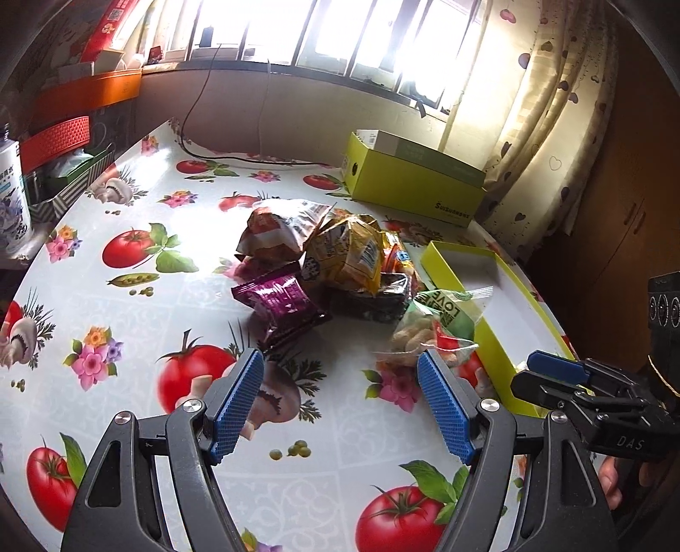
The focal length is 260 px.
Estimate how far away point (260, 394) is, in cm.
16.1
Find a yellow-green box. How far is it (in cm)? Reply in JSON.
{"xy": [376, 177], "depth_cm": 41.6}
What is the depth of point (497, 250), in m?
0.471
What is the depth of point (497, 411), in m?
0.067
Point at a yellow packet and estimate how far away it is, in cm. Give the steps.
Location: (343, 257)
Opposite edges: (338, 288), (352, 215)
Size in pixels = √((352 − 338)² + (288 − 215)²) = 74 px
True size ≈ 6.5 cm
Depth = focal length × true size / size in pixels = 260 × 6.5 / 74 = 22.8 cm
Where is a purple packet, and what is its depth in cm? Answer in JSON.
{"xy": [275, 296], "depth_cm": 18.9}
